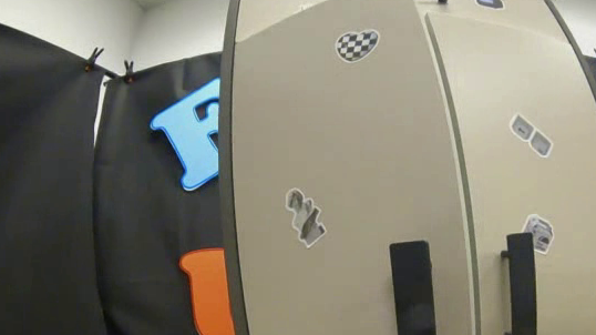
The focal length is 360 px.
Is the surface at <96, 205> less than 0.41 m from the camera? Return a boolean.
False
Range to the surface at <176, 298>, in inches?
33.7 in.
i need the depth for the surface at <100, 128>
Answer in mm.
967 mm.
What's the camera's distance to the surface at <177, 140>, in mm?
1001 mm.
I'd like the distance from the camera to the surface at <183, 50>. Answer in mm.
1352 mm.
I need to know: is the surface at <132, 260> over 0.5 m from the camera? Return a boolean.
True
